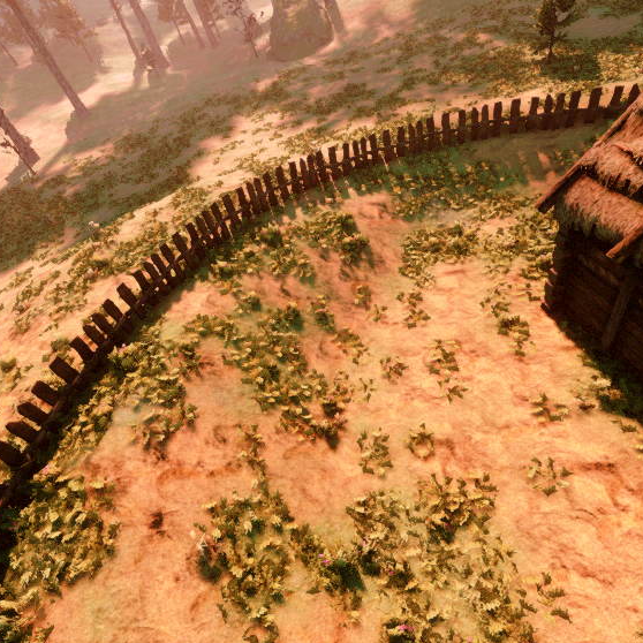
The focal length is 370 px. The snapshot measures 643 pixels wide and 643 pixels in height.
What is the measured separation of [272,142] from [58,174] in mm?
18959

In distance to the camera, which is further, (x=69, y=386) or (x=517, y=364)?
(x=517, y=364)

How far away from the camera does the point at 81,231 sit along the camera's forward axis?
1961 cm

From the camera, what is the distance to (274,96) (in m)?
28.3

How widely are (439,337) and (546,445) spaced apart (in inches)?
147

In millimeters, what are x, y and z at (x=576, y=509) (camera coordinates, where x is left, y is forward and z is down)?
(-4786, 6984, 3536)

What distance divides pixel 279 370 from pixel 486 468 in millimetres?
5464

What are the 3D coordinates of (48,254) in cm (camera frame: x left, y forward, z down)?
(1385, 1853, -342)

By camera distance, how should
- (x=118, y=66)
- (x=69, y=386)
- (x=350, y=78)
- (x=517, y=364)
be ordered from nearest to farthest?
(x=69, y=386) < (x=517, y=364) < (x=350, y=78) < (x=118, y=66)

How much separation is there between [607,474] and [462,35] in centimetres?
2950

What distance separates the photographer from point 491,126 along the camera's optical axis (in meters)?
15.7

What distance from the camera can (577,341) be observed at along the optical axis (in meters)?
9.32

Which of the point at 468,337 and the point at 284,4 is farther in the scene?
the point at 284,4

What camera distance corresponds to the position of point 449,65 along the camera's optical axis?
22774 mm

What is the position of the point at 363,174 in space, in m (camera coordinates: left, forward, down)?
(-1.75, 15.46, -6.14)

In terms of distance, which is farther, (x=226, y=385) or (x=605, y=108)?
(x=605, y=108)

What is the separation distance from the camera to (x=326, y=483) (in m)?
8.27

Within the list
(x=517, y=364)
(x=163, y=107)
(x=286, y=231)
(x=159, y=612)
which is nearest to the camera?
(x=159, y=612)

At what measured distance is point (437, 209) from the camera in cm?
1461

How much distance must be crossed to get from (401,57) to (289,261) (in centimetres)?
2334

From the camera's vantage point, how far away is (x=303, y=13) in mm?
35543

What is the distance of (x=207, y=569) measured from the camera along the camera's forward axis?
6.16 metres

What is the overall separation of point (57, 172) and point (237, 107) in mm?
15383
